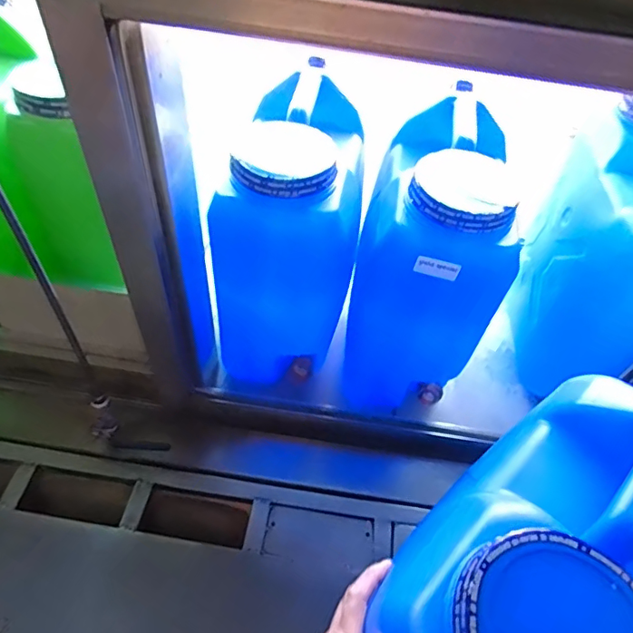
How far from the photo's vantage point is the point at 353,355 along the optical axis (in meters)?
0.831

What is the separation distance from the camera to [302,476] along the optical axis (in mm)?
873

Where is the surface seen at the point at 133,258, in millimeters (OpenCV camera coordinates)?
(-202, -64, 562)

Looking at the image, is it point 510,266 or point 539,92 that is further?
point 539,92

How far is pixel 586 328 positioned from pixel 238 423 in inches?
22.27

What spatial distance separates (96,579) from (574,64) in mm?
760

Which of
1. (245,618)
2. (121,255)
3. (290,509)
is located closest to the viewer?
(121,255)

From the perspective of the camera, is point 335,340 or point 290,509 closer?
point 290,509

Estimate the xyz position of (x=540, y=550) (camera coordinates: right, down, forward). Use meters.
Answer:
(0.140, 0.145, 0.316)

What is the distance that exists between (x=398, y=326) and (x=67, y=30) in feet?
1.633

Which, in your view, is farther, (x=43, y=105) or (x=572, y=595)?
(x=43, y=105)

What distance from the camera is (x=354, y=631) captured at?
0.410 metres

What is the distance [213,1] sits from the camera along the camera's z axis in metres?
0.336

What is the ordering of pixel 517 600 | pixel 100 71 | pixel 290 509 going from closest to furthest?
pixel 517 600, pixel 100 71, pixel 290 509

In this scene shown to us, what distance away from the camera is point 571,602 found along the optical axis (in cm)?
30.3

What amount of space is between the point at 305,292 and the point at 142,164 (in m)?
0.288

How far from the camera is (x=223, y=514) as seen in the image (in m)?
0.852

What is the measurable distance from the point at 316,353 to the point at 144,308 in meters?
0.307

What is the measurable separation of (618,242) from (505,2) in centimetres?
44.8

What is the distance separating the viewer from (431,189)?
58.7 cm

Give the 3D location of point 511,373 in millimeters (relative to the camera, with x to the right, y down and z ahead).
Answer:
(366, 106, 952)

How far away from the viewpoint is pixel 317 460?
0.863 m

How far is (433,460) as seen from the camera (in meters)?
0.794
